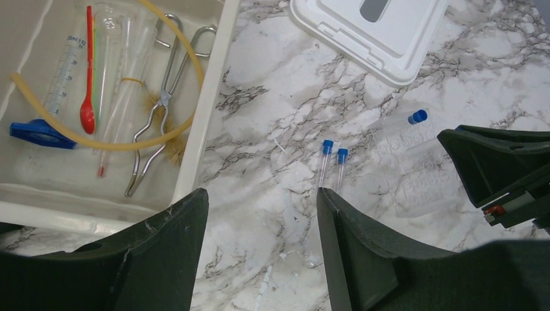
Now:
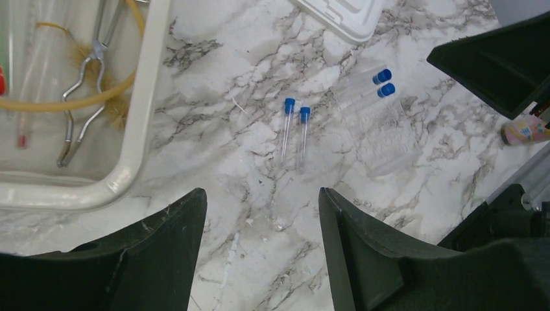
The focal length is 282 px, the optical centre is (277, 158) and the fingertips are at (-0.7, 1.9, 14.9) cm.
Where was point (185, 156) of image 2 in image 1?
[228, 190]
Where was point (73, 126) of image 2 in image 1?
[139, 161]
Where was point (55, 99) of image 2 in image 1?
[128, 140]
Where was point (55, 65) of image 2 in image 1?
[131, 111]
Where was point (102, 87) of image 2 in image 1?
[165, 129]
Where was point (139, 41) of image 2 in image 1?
[197, 89]
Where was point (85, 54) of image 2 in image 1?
[154, 101]
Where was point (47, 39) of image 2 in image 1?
[127, 91]
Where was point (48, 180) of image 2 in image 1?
[116, 207]
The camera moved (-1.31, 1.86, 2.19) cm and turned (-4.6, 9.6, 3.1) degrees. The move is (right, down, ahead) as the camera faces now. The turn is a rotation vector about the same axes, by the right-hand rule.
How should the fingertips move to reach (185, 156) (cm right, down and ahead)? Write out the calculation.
In image 1: (228, 190)
Lens distortion: small
With the camera's turn undone = (228, 190) rotated by (4.6, -9.6, -3.1) degrees = (179, 172)
Disparity in y = 172 − 156 = 16 px
Pixels from centre = 172 − 158 = 14 px
Depth = (focal length × move down − pixels from centre × move ahead) ÷ disparity = (282 × 1.86 − 14 × 2.19) ÷ 16 = (524.52 − 30.66) ÷ 16 = 493.86 ÷ 16 = 30.9 cm
Right of the camera = (x − centre x) × depth ÷ focal length = (185 − 277) × 30.9 ÷ 282 = -10.1 cm
Down from the camera = (y − centre y) × depth ÷ focal length = (156 − 158) × 30.9 ÷ 282 = -0.2 cm
Offset = (right, down, depth) − fingertips = (-10.1, -0.2, 30.9) − (-0.7, 1.9, 14.9) = (-9.4, -2.1, 16.0) cm
Would closing now pinch that exact spot? no
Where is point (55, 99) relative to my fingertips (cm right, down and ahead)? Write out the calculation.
In image 1: (128, 140)
Lens distortion: small
With the camera's turn undone = (128, 140) rotated by (4.6, -9.6, -3.1) degrees = (58, 124)
Disparity in y = 124 − 99 = 25 px
Pixels from centre = 124 − 158 = -34 px
Depth = (focal length × move down − pixels from centre × move ahead) ÷ disparity = (282 × 1.86 − (-34) × 2.19) ÷ 25 = (524.52 − (-74.46)) ÷ 25 = 598.98 ÷ 25 = 24.0 cm
Right of the camera ≈ -19.2 cm
Down from the camera ≈ -5.1 cm
Offset = (right, down, depth) − fingertips = (-19.2, -5.1, 24.0) − (-0.7, 1.9, 14.9) = (-18.5, -7.0, 9.1) cm
Would closing now pinch that exact spot? no
